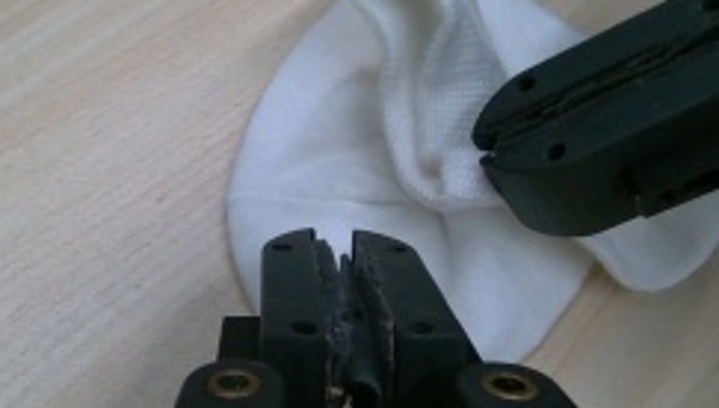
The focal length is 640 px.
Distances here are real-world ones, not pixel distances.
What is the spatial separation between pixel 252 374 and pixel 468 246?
0.075m

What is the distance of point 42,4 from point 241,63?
1.91 inches

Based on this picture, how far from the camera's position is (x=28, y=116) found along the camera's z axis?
0.129 m

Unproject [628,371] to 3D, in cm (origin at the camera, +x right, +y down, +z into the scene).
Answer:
(5.3, 3.3, 13.2)

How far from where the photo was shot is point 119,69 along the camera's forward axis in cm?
14.1

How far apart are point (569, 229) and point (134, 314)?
0.078m

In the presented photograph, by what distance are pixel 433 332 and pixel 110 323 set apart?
6.6cm

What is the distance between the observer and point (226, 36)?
6.01 inches

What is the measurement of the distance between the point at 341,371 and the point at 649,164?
59 mm

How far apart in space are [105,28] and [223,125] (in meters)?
0.038

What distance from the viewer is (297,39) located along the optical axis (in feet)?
0.516

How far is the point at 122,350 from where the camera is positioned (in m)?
0.110

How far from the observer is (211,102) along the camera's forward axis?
14.2cm

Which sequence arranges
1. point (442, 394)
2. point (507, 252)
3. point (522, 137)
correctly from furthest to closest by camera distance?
point (507, 252) → point (522, 137) → point (442, 394)

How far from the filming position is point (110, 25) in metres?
0.147

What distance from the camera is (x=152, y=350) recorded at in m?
0.111

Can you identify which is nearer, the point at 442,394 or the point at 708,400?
the point at 442,394

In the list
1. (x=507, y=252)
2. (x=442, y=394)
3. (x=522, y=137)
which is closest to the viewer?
(x=442, y=394)

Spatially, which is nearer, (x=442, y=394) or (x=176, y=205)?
(x=442, y=394)

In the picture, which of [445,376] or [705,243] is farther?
[705,243]

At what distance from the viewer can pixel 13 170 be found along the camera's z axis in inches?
4.81

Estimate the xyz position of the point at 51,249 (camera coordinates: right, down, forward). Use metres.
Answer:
(-0.059, 0.009, 0.116)

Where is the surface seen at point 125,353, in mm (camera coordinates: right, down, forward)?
(-42, 27, 109)
